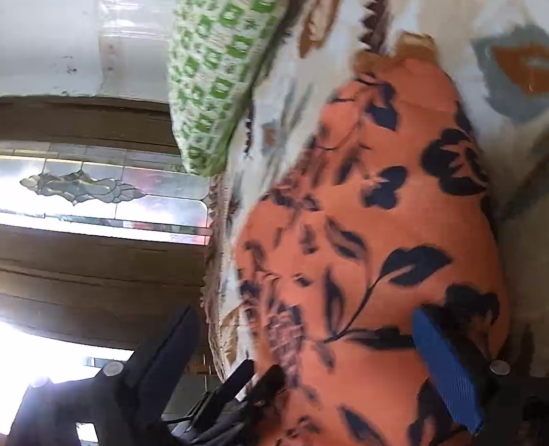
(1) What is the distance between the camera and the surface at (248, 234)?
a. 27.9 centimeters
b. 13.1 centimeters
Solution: a
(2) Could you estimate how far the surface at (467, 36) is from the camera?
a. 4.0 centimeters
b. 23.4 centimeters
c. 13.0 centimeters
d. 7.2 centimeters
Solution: c
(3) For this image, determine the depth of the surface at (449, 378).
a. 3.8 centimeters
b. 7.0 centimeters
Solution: b
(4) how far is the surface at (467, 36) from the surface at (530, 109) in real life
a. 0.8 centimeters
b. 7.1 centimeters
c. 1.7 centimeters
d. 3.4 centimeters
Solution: b
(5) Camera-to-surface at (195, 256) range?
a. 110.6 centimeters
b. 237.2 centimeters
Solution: a
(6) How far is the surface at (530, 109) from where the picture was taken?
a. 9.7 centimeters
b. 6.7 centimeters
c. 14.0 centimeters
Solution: a
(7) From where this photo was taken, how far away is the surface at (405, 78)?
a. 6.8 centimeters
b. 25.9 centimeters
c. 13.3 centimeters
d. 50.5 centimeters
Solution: c
